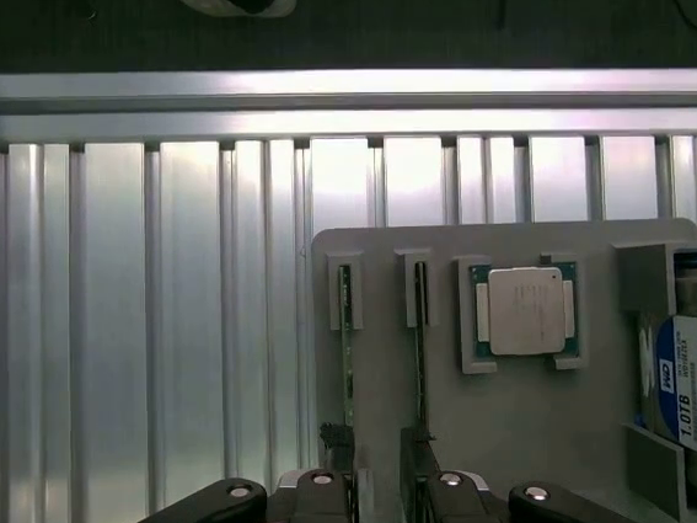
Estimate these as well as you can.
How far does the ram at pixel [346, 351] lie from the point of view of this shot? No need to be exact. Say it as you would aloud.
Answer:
two hundred thirty-four millimetres
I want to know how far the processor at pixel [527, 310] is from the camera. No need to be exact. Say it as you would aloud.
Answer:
two hundred thirty-eight millimetres
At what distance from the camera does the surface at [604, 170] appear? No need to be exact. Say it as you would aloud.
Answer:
two hundred sixty-three millimetres
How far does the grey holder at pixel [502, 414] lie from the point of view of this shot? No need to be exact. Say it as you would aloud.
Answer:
two hundred forty-nine millimetres
